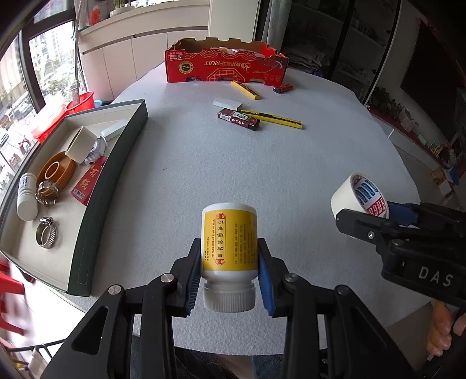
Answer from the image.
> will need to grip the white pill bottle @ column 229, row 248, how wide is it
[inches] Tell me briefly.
The white pill bottle @ column 229, row 248 measures 1.3 in across.
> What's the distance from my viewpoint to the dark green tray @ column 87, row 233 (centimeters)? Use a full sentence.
The dark green tray @ column 87, row 233 appears at a camera distance of 12.8 cm.
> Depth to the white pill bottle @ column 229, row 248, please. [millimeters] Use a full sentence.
In this image, the depth of the white pill bottle @ column 229, row 248 is roughly 91 mm.
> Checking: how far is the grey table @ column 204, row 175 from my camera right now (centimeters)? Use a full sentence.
The distance between the lens and the grey table @ column 204, row 175 is 20.8 cm.
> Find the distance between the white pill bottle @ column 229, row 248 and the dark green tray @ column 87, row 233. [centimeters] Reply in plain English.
Straight-line distance, the white pill bottle @ column 229, row 248 to the dark green tray @ column 87, row 233: 13.9 cm.
